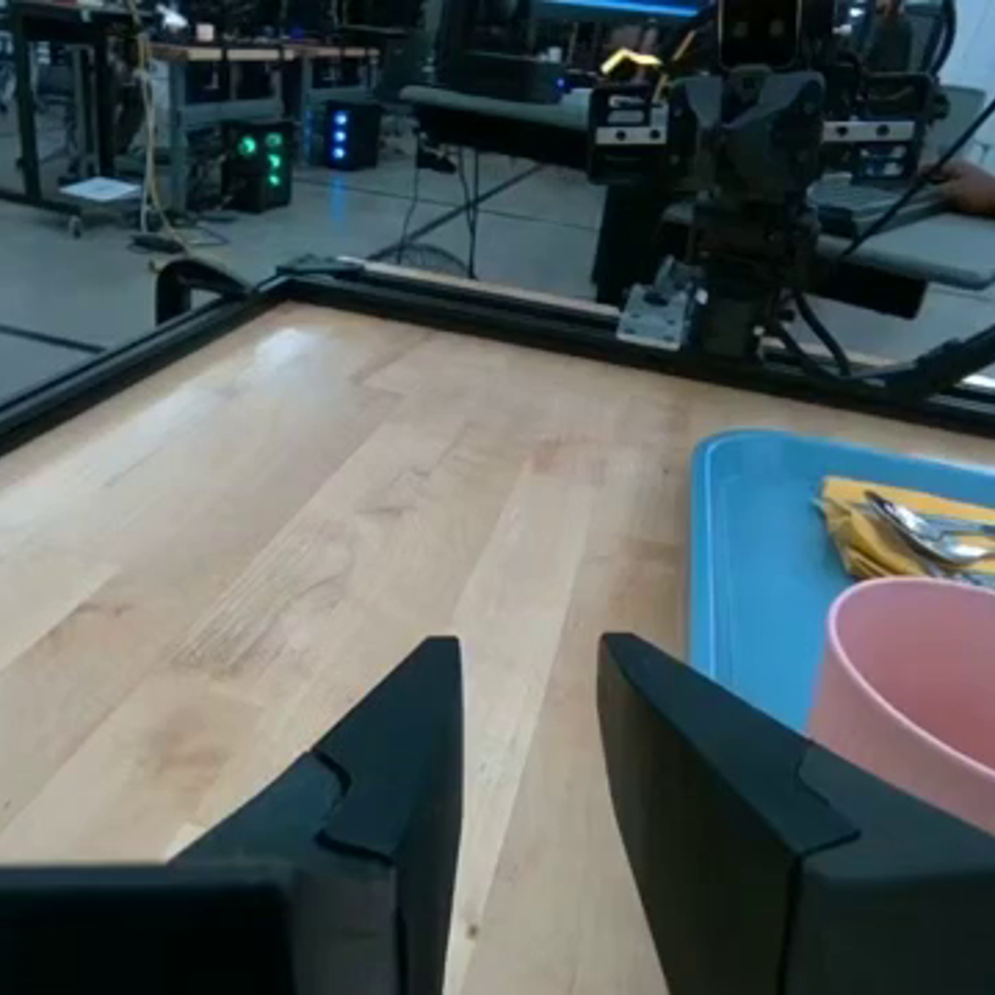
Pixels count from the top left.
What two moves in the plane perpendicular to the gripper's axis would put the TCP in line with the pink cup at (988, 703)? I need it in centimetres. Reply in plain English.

To line the gripper up with the pink cup at (988, 703) in its own frame, it should move 13 cm right and 7 cm down.

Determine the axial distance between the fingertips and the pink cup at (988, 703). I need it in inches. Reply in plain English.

Along where the gripper points, the separation between its tips and the pink cup at (988, 703) is 4 in.

